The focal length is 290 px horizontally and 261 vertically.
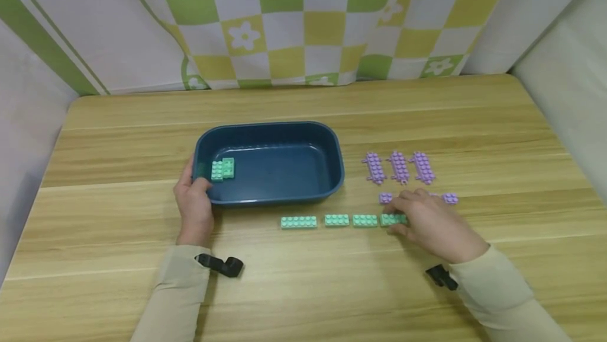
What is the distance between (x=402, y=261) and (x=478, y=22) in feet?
1.63

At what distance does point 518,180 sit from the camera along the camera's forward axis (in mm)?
540

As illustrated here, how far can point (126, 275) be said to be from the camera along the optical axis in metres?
0.43

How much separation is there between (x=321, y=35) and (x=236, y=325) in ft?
1.81

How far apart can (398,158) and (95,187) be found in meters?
0.56

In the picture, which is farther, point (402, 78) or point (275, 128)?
point (402, 78)

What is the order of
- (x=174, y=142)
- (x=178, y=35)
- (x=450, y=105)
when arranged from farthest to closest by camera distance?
1. (x=450, y=105)
2. (x=174, y=142)
3. (x=178, y=35)

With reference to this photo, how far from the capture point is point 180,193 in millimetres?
425

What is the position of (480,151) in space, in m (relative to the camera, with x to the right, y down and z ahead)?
(0.345, -0.042, 0.577)

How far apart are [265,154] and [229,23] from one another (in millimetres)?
259

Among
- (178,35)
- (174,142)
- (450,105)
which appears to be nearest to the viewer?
(178,35)

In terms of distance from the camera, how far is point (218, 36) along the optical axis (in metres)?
0.50

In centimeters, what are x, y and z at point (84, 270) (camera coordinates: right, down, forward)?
(-34.4, 17.4, 43.1)

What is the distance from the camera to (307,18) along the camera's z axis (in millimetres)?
506

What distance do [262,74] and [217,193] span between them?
28.4 cm

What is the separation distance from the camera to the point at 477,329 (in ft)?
1.38

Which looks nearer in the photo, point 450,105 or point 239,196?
point 239,196

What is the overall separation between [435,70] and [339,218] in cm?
44.6

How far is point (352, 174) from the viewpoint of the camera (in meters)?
0.54

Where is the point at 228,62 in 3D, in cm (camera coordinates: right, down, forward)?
(-14.8, -23.4, 55.2)

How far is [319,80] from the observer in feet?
2.06

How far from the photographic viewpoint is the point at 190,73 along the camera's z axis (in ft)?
1.97

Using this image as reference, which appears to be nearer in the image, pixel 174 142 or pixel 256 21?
pixel 256 21
